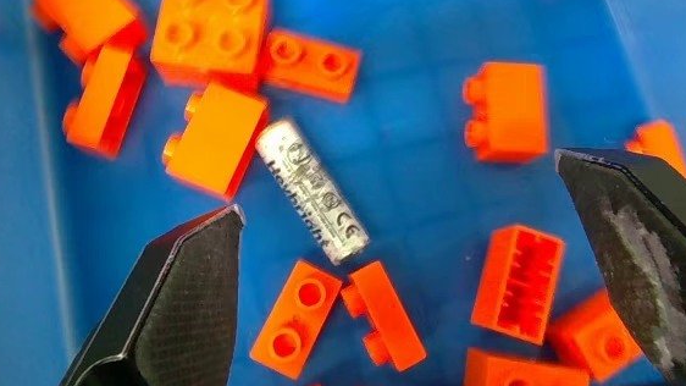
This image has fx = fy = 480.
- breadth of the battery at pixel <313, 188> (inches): 0.5
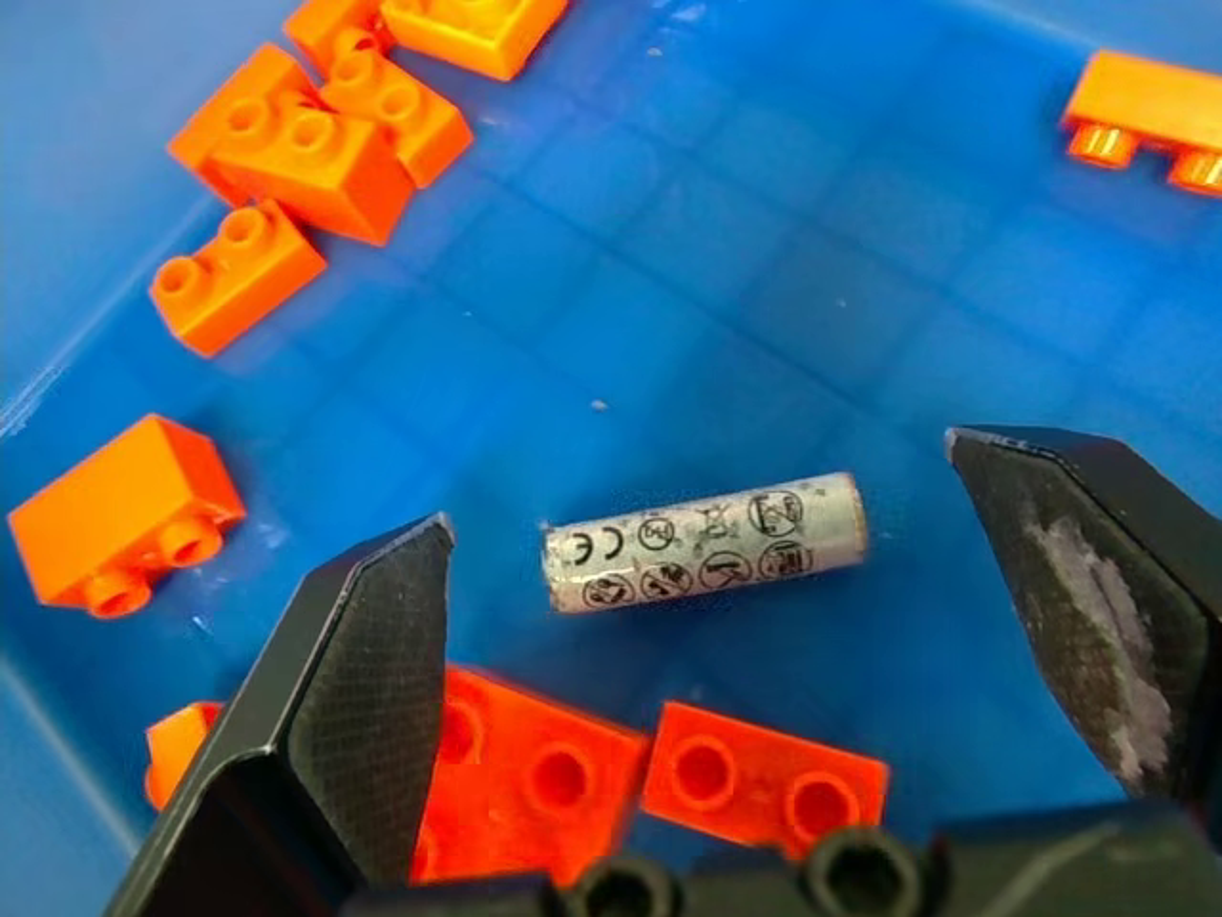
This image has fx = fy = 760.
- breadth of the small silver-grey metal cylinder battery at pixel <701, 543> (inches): 0.5
